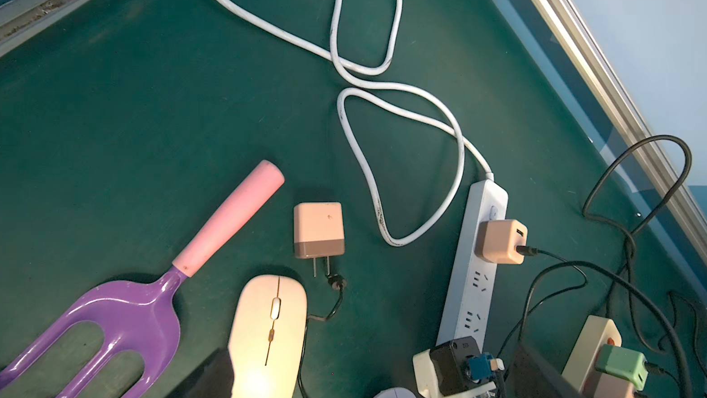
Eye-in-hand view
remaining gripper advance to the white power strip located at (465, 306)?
approx. 16.6 centimeters
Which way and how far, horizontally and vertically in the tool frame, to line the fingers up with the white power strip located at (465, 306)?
9.9 centimeters right / 16.8 centimeters down
